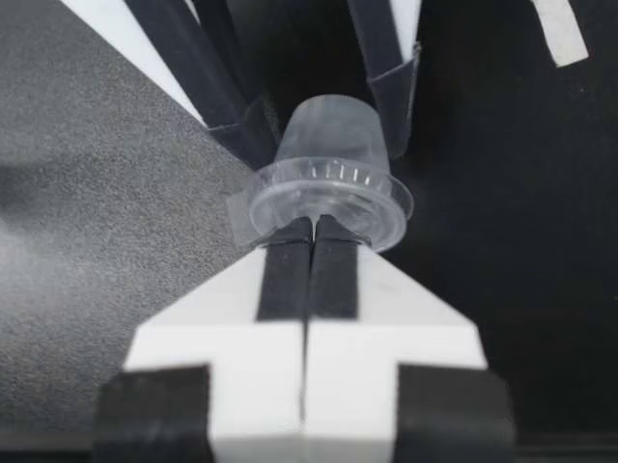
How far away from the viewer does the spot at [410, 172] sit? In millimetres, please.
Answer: It's roughly 182mm from the lens.
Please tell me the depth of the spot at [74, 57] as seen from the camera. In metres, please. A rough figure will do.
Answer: Roughly 0.24m from the viewpoint.
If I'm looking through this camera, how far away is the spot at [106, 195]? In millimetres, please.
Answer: That's 227mm.
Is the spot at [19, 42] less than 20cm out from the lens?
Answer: No.
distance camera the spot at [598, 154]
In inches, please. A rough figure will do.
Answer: Approximately 6in.
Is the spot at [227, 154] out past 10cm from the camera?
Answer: Yes.
